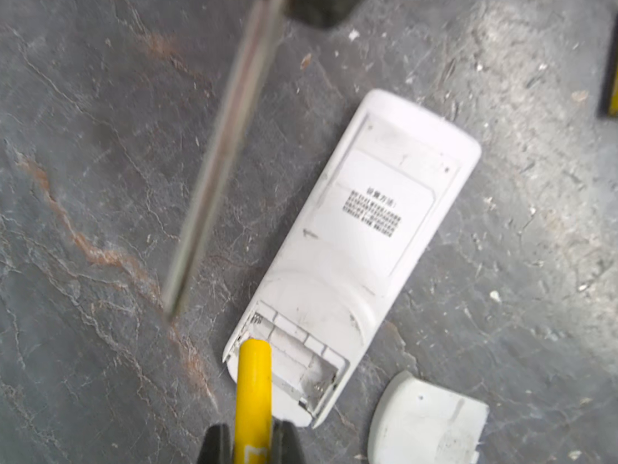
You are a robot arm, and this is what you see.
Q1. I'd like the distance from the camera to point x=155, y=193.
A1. 19.5 centimeters.

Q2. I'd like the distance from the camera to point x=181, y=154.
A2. 19.4 centimeters.

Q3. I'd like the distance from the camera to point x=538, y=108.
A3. 18.6 centimeters.

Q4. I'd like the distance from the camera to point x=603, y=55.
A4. 18.5 centimeters.

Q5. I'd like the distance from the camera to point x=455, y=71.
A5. 18.9 centimeters.

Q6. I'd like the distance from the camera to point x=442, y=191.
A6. 17.2 centimeters.

